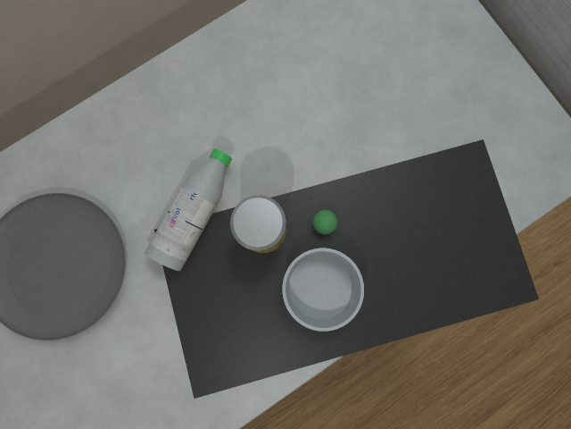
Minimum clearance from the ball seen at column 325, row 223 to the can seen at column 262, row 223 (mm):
39
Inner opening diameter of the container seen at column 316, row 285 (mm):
100
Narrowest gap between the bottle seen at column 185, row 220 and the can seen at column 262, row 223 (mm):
41
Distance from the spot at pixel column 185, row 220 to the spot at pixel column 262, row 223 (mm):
128
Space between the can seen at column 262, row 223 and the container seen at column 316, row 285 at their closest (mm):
29
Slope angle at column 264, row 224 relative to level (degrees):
0
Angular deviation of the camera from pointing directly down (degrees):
7
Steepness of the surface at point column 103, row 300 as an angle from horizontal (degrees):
21
